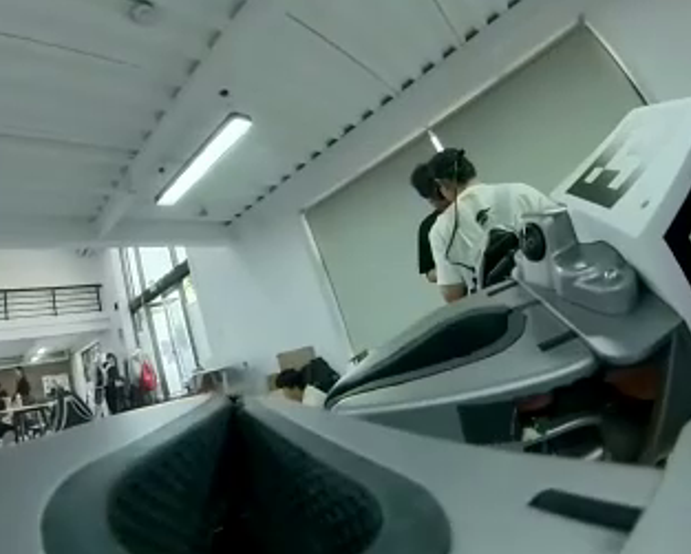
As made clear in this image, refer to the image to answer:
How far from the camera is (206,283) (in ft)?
15.685

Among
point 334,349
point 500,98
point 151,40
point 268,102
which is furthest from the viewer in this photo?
point 334,349

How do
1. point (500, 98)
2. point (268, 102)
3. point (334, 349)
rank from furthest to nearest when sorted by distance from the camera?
point (334, 349) > point (500, 98) > point (268, 102)

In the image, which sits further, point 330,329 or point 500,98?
point 330,329

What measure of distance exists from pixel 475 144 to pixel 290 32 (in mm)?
2353

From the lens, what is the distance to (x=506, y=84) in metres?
3.316

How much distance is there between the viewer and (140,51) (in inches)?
65.63

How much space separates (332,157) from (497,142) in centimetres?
185.6

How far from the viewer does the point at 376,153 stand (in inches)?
146.68

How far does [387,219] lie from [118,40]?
3271 millimetres

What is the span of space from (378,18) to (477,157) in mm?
1837

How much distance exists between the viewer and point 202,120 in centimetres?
247.0

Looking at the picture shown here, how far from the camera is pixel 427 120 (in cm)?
346.6

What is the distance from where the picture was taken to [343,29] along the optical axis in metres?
2.297

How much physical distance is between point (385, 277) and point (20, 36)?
410.1 cm

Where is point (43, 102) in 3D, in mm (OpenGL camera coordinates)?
(-2107, 1271, -1529)

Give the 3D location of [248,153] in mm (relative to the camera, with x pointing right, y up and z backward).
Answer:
(-964, 1296, -3214)

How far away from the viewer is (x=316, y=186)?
4042 millimetres

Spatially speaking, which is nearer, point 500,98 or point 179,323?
point 500,98

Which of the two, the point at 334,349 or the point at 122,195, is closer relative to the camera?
the point at 122,195

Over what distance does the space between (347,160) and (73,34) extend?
3077mm

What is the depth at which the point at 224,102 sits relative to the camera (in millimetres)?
2407

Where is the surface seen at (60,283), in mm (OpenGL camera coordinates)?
(-3980, -206, -3604)
